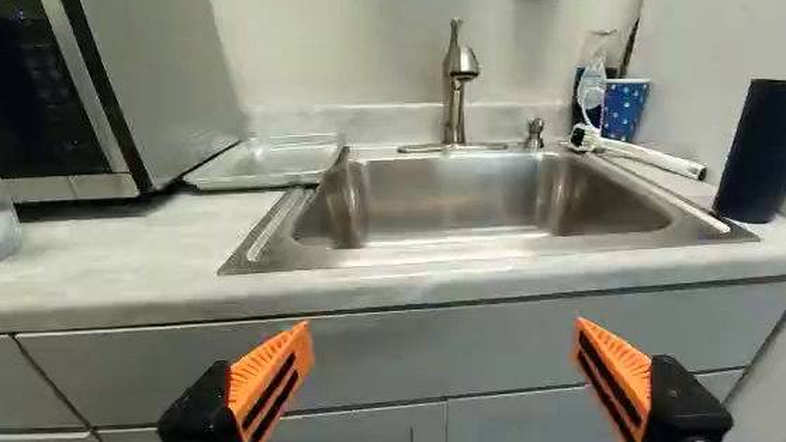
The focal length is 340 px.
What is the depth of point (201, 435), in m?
0.107
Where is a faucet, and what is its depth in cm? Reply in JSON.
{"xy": [459, 66], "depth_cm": 52.1}
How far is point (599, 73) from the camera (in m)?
0.758
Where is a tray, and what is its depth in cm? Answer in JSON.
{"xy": [266, 159], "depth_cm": 72.4}
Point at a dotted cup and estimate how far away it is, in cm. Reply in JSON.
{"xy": [623, 109], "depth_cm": 71.3}
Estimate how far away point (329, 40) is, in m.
0.747
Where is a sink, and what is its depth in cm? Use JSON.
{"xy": [440, 201], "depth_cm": 78.7}
